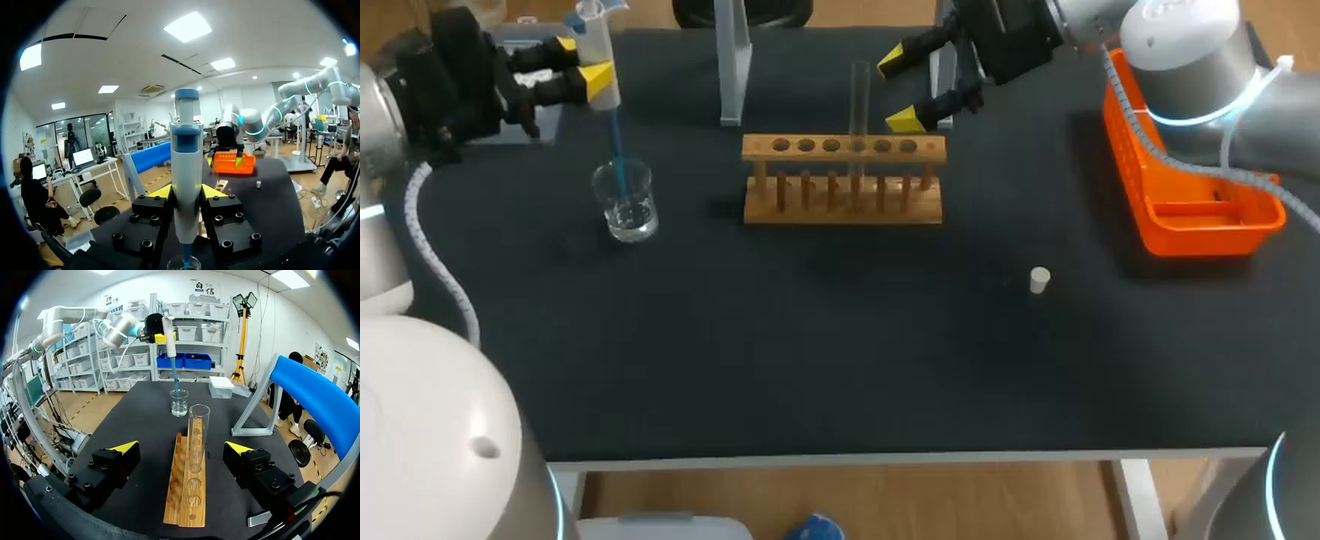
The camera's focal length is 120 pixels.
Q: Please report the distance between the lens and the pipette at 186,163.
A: 0.09 meters
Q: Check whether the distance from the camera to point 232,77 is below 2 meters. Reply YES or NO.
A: NO
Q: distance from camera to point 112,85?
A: 2.81 meters
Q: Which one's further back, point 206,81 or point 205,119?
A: point 205,119
